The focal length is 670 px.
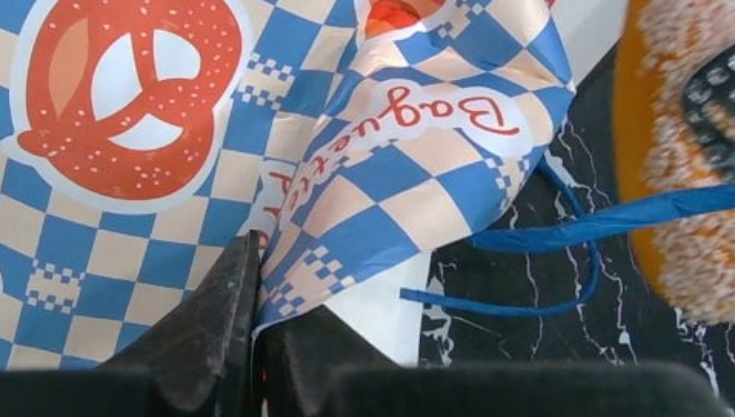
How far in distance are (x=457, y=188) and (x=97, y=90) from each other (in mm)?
107

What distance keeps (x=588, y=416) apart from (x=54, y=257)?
0.171 m

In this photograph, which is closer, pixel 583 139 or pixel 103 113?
pixel 103 113

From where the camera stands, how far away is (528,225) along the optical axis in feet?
1.211

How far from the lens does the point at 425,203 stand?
0.108 m

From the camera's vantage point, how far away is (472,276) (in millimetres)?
358

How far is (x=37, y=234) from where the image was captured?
0.175 meters

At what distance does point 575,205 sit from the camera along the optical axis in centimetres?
37.8

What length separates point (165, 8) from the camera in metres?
0.161

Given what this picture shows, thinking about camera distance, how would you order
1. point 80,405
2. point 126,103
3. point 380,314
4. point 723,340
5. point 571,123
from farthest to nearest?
1. point 723,340
2. point 571,123
3. point 380,314
4. point 126,103
5. point 80,405

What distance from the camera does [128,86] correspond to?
0.547 ft

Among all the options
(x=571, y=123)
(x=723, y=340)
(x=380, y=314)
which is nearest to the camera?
(x=380, y=314)

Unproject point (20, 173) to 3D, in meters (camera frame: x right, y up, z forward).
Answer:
(-0.096, 0.010, 0.173)

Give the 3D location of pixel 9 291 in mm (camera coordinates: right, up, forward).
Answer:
(-102, -24, 178)

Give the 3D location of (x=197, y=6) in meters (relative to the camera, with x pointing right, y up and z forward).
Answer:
(-0.043, 0.051, 0.162)

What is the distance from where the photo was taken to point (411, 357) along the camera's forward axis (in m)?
0.345

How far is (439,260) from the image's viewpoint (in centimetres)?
35.0

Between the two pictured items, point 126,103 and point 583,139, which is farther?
point 583,139

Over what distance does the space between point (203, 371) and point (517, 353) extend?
1.040ft

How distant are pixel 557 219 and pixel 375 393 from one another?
355mm

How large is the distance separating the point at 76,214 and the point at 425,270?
0.205m

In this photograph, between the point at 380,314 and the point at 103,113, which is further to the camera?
the point at 380,314
